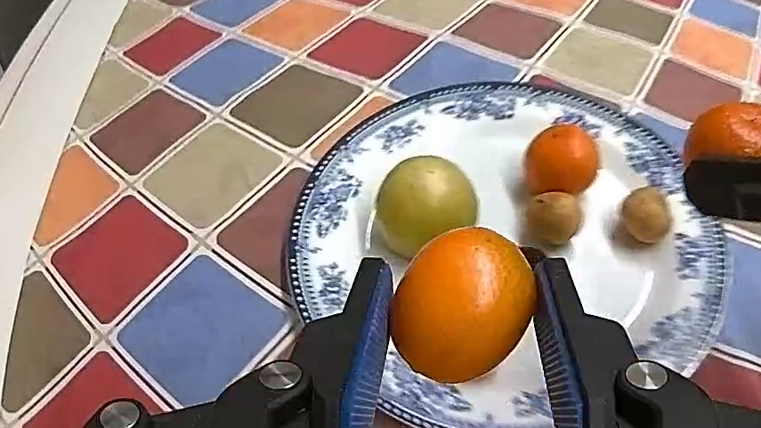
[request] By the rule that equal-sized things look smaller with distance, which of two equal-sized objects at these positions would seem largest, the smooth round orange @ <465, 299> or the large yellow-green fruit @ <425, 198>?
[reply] The smooth round orange
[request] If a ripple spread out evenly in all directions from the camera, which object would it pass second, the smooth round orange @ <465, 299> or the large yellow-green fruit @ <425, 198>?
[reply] The large yellow-green fruit
